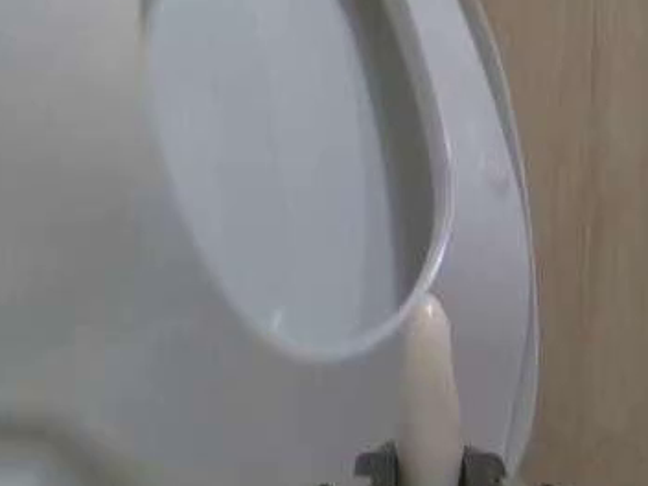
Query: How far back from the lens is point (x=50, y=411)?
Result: Roughly 25.0 centimeters.
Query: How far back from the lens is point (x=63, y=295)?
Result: Roughly 25.1 centimeters.
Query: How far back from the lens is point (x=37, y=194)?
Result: Roughly 24.8 centimeters.
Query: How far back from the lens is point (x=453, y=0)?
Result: Roughly 48.8 centimeters.
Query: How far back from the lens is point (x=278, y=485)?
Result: Roughly 30.0 centimeters.
